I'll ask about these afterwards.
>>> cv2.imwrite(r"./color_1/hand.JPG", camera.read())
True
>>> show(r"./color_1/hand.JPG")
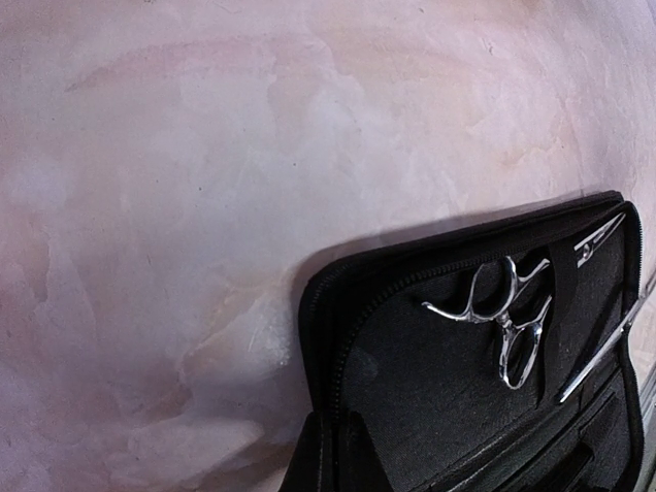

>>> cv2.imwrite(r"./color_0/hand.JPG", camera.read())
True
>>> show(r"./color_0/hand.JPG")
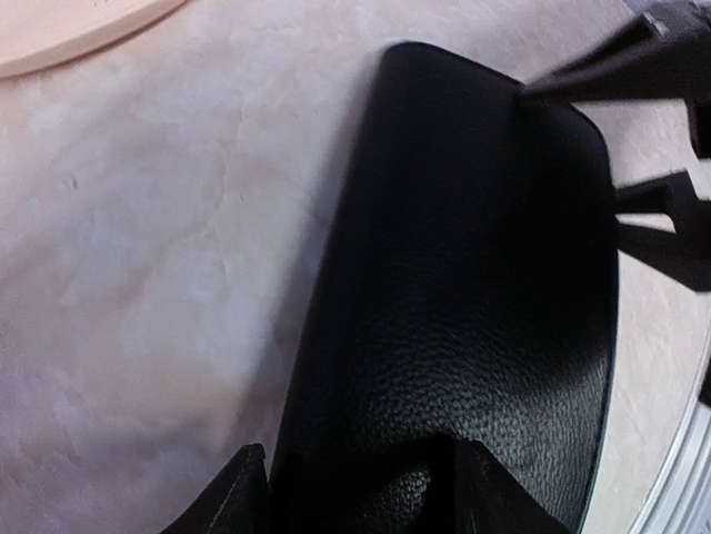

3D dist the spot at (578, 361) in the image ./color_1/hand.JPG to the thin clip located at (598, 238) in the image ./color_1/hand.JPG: 0.067 m
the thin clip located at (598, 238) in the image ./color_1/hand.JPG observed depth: 0.152 m
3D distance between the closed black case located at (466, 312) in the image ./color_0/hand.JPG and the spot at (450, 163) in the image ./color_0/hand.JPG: 0.054 m
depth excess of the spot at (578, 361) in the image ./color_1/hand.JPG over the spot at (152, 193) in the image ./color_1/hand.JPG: 0.081 m
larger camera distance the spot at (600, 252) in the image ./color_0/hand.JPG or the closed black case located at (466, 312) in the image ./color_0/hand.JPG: the spot at (600, 252) in the image ./color_0/hand.JPG
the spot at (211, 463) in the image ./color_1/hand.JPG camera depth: 0.084 m
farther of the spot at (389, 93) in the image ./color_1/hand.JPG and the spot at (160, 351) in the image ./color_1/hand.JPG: the spot at (389, 93) in the image ./color_1/hand.JPG
